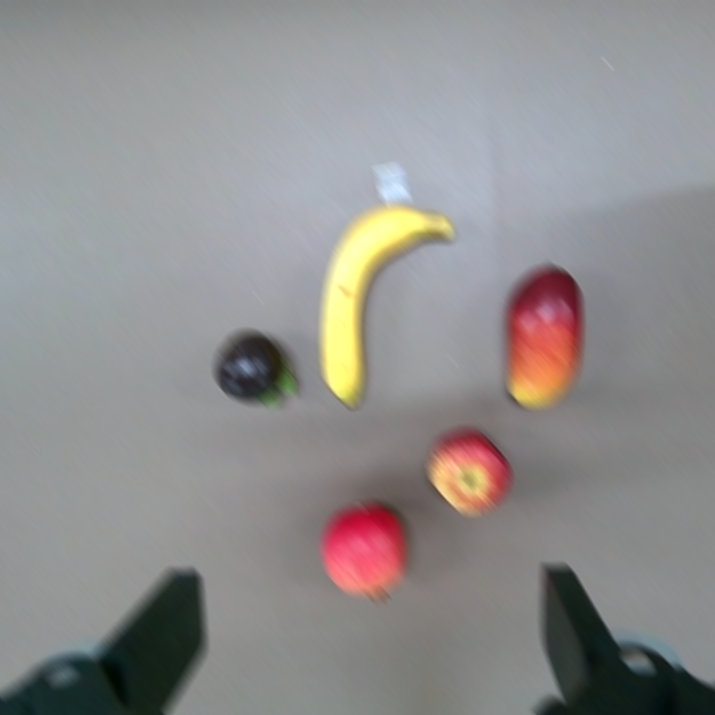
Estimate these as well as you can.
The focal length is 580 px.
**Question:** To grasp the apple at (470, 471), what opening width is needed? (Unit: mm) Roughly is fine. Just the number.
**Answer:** 65

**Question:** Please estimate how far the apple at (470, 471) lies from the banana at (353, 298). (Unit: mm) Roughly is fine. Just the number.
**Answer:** 181

